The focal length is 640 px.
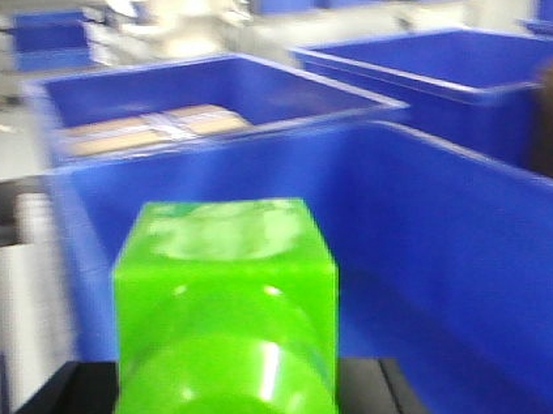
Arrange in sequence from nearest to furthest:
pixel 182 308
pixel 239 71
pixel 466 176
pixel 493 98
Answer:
pixel 182 308 → pixel 466 176 → pixel 493 98 → pixel 239 71

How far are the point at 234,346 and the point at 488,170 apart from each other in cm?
46.3

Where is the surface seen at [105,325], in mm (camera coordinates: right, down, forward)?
(-100, 69, 368)

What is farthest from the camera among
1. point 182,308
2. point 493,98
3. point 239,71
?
point 239,71

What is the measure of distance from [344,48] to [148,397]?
3.284 feet

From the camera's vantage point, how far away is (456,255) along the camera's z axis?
550 millimetres

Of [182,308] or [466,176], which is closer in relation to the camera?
[182,308]

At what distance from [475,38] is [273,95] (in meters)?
0.404

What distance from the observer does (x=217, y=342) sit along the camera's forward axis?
7.8 cm

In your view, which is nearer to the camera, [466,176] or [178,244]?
[178,244]

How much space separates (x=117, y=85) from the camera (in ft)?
3.098

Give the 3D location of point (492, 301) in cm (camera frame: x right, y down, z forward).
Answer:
(16.6, 7.3, 51.9)

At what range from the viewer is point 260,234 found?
0.329 ft

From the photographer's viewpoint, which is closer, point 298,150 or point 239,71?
point 298,150

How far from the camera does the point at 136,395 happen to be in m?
0.077

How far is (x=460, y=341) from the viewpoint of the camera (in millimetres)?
551

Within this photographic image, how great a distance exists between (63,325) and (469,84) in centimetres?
79.9

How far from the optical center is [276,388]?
7.7cm

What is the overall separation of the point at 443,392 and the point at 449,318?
8.6 cm

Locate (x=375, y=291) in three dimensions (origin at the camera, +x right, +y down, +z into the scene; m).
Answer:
(0.094, 0.081, 0.627)

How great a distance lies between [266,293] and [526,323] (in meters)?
0.449

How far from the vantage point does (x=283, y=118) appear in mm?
920

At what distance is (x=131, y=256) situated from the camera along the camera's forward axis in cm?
9.5
